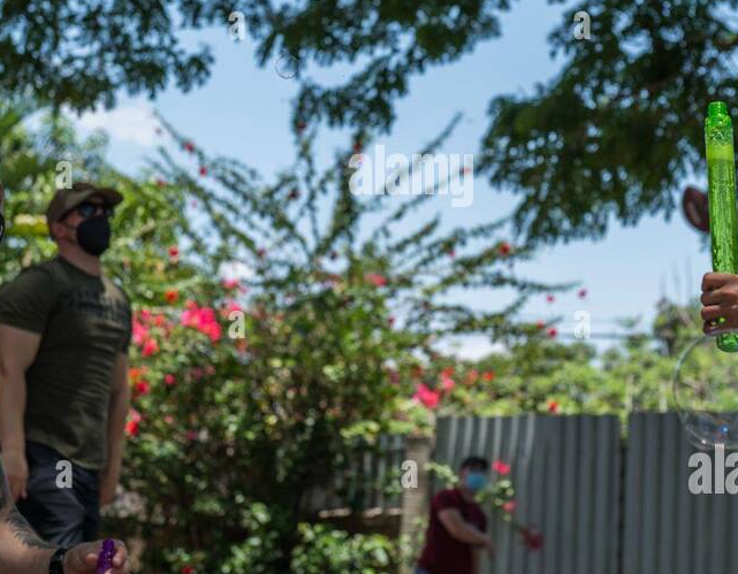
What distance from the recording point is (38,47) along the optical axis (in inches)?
362

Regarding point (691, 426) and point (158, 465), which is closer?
point (691, 426)

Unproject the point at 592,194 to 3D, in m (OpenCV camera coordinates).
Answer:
(1.39, -0.57, 9.36)

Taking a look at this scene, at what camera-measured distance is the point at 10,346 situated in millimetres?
5744

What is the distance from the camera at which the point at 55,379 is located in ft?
19.1

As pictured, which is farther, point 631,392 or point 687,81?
point 631,392

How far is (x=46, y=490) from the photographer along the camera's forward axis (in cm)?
568

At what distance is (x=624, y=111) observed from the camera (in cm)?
908

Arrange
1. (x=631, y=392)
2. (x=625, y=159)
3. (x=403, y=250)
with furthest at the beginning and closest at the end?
(x=631, y=392) → (x=403, y=250) → (x=625, y=159)

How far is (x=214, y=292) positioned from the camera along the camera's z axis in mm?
10613

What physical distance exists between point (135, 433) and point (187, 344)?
70cm

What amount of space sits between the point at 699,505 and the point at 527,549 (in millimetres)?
1184

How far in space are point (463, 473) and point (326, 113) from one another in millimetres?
2456

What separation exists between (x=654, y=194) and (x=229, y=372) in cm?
314

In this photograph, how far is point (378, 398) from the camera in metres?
10.5

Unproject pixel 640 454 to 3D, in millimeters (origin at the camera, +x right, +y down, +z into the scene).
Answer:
(1725, 1066, 9628)

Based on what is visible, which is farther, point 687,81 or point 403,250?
point 403,250

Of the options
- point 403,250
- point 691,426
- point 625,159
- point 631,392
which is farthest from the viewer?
point 631,392

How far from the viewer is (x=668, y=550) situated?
947 cm

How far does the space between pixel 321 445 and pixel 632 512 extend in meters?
2.18

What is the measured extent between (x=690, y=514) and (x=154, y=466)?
11.7 ft

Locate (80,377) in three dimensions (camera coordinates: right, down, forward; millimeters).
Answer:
(-1103, 346, 5847)

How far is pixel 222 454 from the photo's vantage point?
10568 mm
